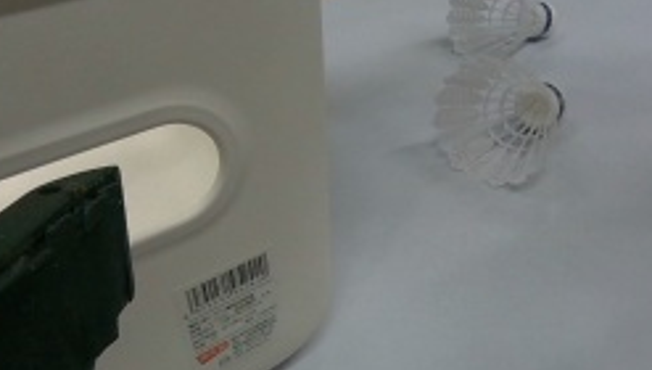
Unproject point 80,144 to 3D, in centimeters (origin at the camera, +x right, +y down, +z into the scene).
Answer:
(-4.9, -0.8, 11.6)

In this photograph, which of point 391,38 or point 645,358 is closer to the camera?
point 645,358

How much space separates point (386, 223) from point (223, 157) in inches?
5.50

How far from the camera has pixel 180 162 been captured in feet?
1.012

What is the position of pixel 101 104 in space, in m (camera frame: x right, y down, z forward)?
(-0.044, -0.016, 0.115)

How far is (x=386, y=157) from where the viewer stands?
12.11 inches

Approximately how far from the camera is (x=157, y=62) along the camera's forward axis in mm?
116

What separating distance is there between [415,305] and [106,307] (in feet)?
0.534

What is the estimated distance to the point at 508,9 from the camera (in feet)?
1.285

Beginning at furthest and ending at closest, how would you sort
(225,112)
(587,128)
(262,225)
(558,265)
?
1. (587,128)
2. (558,265)
3. (262,225)
4. (225,112)

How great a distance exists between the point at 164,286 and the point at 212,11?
6.9 cm

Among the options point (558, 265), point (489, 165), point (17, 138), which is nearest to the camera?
point (17, 138)

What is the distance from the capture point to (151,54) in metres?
0.115

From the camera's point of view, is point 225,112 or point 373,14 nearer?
point 225,112

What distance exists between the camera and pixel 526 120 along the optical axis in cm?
29.7

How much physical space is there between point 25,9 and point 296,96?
6.4cm

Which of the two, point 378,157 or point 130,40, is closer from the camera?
point 130,40

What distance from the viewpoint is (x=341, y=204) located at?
27.8 cm

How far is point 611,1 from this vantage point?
1.562ft

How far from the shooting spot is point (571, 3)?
478 mm

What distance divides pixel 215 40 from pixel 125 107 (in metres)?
0.023

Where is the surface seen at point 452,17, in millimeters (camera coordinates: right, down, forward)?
(91, -120, 405)
